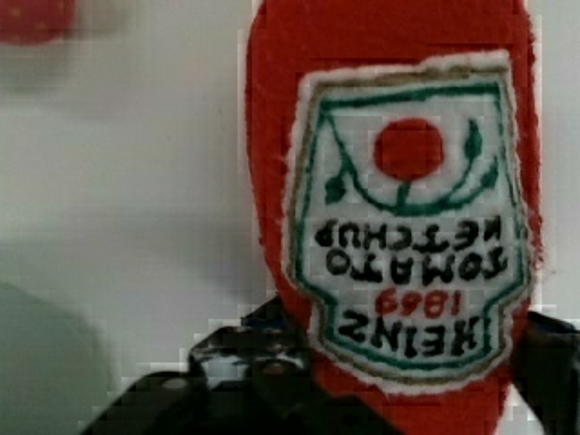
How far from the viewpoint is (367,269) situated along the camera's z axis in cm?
11.8

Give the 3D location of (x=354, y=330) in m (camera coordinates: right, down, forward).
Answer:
(0.014, 0.025, 0.123)

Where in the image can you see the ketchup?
[397, 209]

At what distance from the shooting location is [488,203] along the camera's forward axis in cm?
11.4

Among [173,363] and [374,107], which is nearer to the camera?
[374,107]

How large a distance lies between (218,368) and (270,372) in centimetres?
1.1

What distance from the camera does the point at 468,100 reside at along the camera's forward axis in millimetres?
110

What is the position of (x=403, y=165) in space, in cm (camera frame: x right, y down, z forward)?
(2.3, -1.0, 11.2)

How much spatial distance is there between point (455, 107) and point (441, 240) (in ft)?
0.09

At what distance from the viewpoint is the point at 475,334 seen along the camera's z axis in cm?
12.2

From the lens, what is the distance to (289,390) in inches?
4.04

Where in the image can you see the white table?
(69,182)

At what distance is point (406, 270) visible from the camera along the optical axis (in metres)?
0.12

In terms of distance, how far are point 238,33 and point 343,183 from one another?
0.09 meters

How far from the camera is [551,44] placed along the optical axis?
175 mm

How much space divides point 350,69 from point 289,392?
0.205 ft

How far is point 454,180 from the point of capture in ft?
0.37
